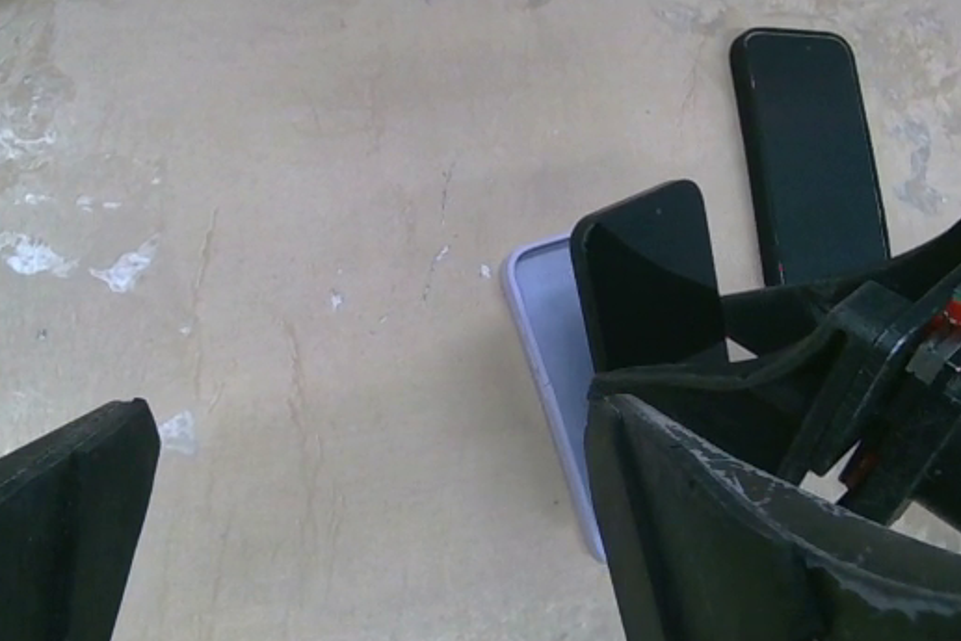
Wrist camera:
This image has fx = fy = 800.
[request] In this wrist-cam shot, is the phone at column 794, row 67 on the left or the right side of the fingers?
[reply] right
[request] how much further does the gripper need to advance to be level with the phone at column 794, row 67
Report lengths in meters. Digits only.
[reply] 0.289
